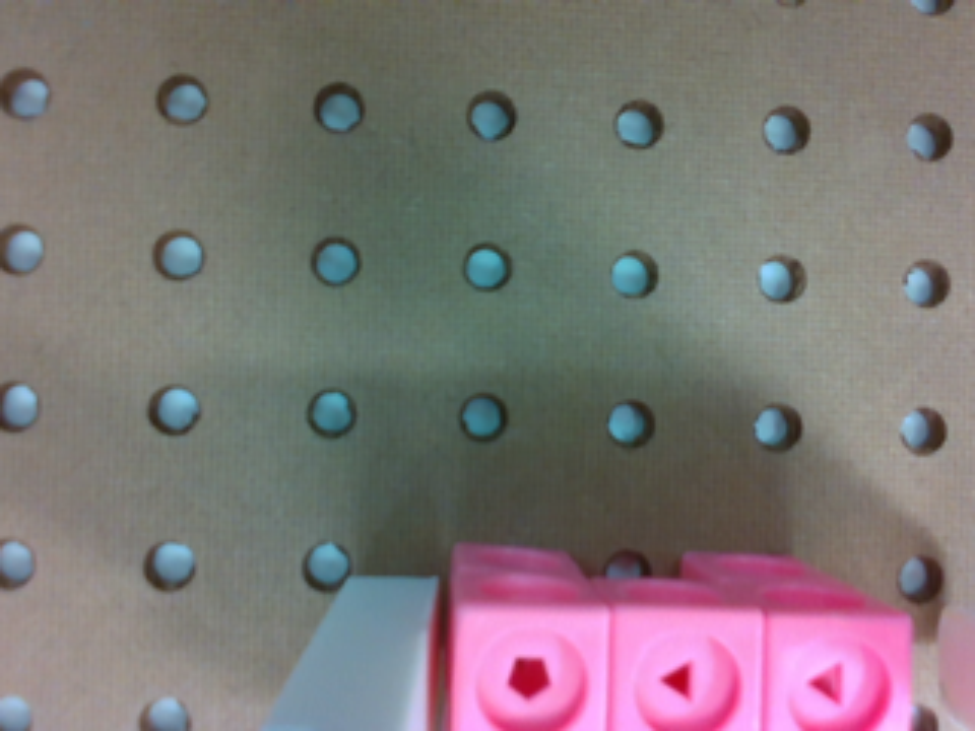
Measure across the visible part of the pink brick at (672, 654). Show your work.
Physical size ≈ 1.9 cm
Edges: (610, 654), (760, 654)
Size in the image = 760 − 610 = 150 px
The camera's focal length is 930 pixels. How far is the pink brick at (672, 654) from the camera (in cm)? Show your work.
Distance = focal length × physical size / size in the image = 930 × 1.9 / 150 = 11.8 cm
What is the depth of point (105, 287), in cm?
15.4
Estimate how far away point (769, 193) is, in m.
0.16
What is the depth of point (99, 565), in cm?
15.3
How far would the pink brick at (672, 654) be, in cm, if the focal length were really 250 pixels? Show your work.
Distance = focal length × physical size / size in the image = 250 × 1.9 / 150 = 3.2 cm
